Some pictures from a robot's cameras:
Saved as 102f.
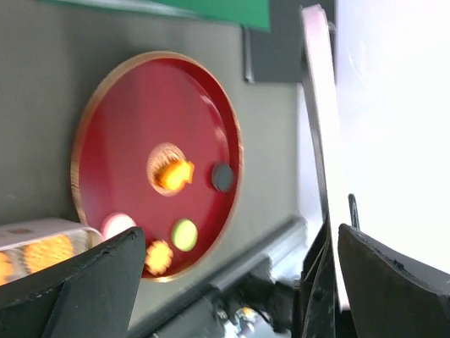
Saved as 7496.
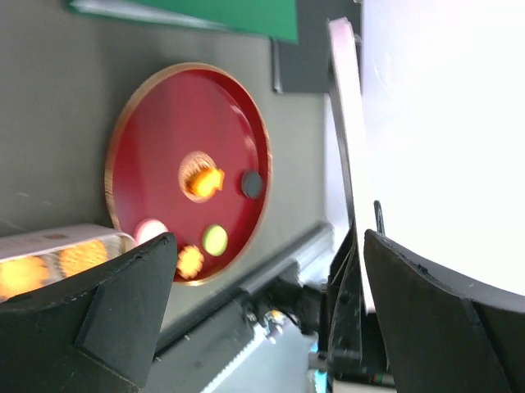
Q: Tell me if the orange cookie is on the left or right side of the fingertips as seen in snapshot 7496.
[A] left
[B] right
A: A
